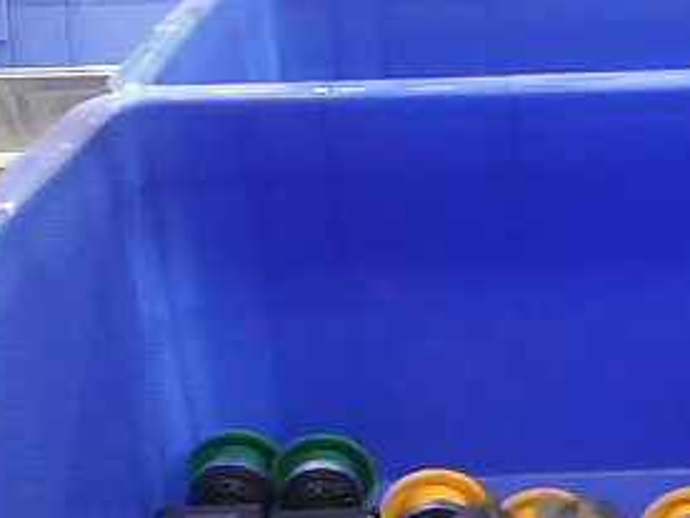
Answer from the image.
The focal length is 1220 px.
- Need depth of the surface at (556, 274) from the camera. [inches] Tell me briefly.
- Estimated at 17.3 inches.
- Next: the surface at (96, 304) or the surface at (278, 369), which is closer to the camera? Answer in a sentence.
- It's the surface at (96, 304).
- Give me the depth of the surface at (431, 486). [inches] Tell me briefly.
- Maybe 16.7 inches.
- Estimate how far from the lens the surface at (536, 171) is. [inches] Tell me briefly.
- 16.8 inches or so.
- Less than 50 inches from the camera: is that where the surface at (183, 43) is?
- yep
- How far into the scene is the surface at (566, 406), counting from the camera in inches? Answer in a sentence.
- The surface at (566, 406) sits about 18.2 inches away.
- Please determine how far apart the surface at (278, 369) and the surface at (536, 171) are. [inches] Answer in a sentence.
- It's about 4.8 inches.
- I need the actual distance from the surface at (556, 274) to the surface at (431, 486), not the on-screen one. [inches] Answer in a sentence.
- That's roughly 3.5 inches.
